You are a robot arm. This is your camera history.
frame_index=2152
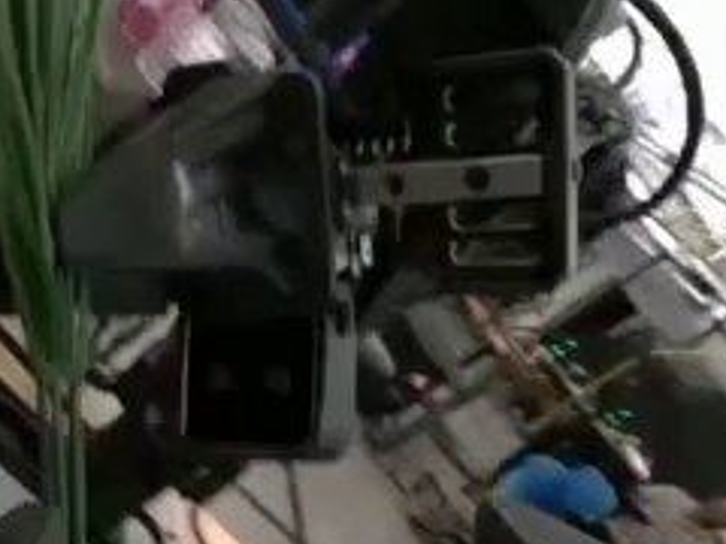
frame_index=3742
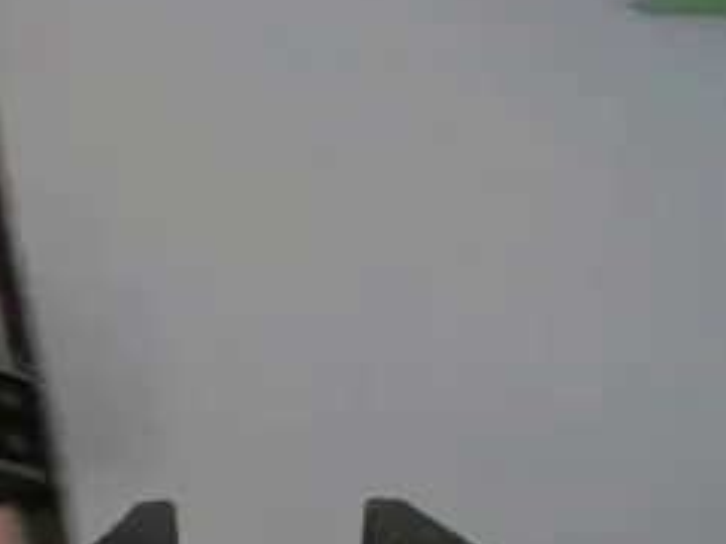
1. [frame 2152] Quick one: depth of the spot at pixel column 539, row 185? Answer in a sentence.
From the lens, the spot at pixel column 539, row 185 is about 241 mm away.
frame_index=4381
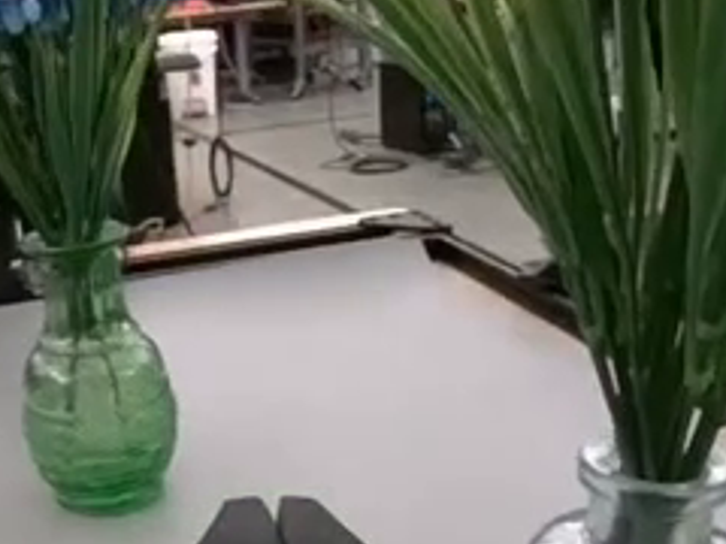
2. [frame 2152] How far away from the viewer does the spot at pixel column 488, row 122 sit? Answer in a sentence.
The spot at pixel column 488, row 122 has a depth from the camera of 249 mm.
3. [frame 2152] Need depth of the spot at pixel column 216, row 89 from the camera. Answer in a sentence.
In camera coordinates, the spot at pixel column 216, row 89 has a depth of 226 mm.
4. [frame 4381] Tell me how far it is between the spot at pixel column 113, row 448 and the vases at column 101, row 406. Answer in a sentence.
From the spot at pixel column 113, row 448 to the vases at column 101, row 406 it is 21 mm.
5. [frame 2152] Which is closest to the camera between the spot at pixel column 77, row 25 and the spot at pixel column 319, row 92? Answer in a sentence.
Weighing the spot at pixel column 77, row 25 against the spot at pixel column 319, row 92 for camera distance, the nearer is the spot at pixel column 77, row 25.
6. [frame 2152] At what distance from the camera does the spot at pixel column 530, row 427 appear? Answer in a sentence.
The scene depth at the spot at pixel column 530, row 427 is 5030 mm.
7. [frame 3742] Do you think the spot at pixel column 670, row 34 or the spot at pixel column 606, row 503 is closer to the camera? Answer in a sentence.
The spot at pixel column 670, row 34 and the spot at pixel column 606, row 503 differ in depth, and the closer of them is the spot at pixel column 606, row 503.
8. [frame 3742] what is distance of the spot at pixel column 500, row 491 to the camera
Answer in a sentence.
The scene depth at the spot at pixel column 500, row 491 is 298 mm.
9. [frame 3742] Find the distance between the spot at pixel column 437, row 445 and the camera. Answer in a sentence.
The distance between the camera and the spot at pixel column 437, row 445 comes out to 309 mm.
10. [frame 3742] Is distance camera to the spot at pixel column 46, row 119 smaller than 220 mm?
No
